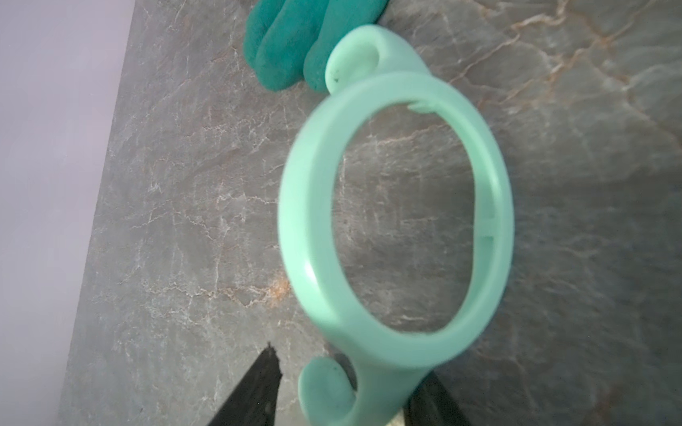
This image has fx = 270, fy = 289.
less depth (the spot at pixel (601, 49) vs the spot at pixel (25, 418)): the spot at pixel (601, 49)
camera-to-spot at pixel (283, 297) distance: 14.2 cm
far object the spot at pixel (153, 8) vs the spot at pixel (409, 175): the spot at pixel (153, 8)
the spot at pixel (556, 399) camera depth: 7.5 cm
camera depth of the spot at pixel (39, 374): 39.2 cm
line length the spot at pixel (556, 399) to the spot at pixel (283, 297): 11.2 cm
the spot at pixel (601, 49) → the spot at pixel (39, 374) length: 66.6 cm
